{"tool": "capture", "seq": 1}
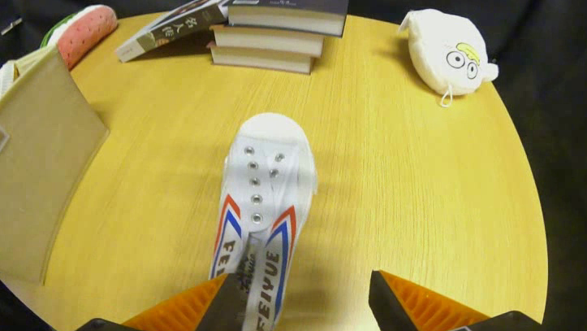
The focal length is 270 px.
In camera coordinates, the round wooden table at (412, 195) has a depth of 10.8 inches.
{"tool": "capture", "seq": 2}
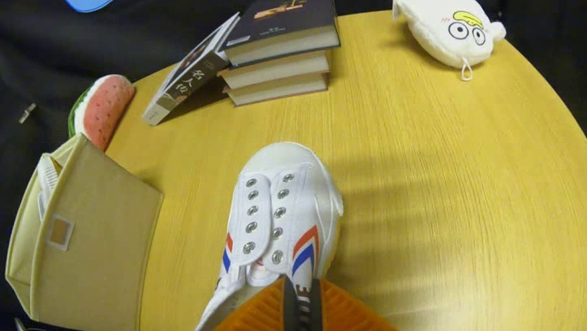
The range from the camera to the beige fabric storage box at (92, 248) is 9.5 inches.
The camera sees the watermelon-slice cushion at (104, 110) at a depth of 22.5 inches.
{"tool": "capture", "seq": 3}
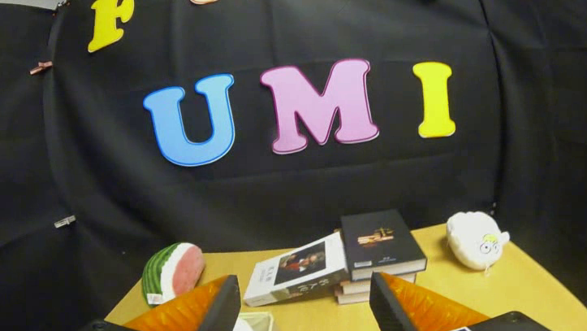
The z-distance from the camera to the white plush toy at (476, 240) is 20.5 inches.
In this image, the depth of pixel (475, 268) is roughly 19.9 inches.
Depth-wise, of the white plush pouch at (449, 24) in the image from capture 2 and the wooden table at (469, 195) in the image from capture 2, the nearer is the wooden table.
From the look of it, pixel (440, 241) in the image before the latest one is 8.8 inches from the camera.
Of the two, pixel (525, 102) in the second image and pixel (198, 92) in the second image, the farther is pixel (198, 92) in the second image.
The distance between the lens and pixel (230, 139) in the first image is 12.5 inches.
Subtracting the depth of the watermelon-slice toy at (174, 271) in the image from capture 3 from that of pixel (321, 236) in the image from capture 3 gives 14.9 inches.
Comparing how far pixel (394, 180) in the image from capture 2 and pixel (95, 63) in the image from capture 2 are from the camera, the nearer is pixel (394, 180) in the image from capture 2.
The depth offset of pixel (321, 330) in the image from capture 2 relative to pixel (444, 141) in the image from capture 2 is -7.9 inches.
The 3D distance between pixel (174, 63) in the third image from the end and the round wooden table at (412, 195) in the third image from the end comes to 18.1 inches.
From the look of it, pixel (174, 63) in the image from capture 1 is 16.7 inches from the camera.
